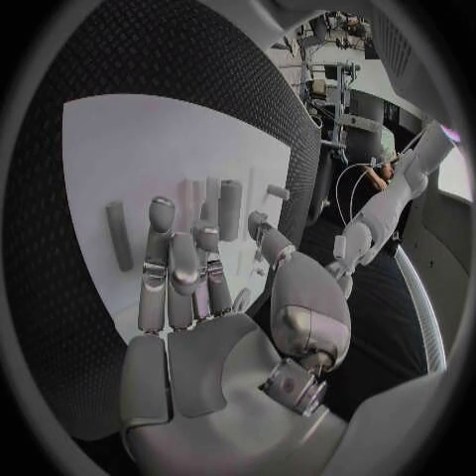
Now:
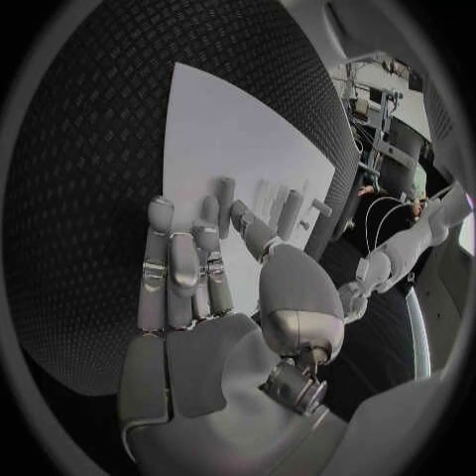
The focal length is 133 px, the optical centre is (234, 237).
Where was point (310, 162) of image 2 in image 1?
[253, 146]
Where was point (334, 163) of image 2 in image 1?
[289, 143]
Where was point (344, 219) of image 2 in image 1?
[319, 200]
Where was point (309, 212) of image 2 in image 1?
[266, 201]
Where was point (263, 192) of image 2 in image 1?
[192, 193]
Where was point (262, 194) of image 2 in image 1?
[192, 196]
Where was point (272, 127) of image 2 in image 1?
[186, 119]
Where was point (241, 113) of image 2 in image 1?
[143, 118]
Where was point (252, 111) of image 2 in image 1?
[156, 111]
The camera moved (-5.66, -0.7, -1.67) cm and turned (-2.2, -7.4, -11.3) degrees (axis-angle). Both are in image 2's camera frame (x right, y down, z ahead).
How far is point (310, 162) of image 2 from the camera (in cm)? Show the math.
Same point in image 1: (253, 146)
Lens distortion: too large to triangulate
Estimated depth ~ 19.6 cm
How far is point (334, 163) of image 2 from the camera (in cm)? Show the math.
Same point in image 1: (289, 143)
Lens distortion: too large to triangulate
Estimated depth ~ 27.2 cm
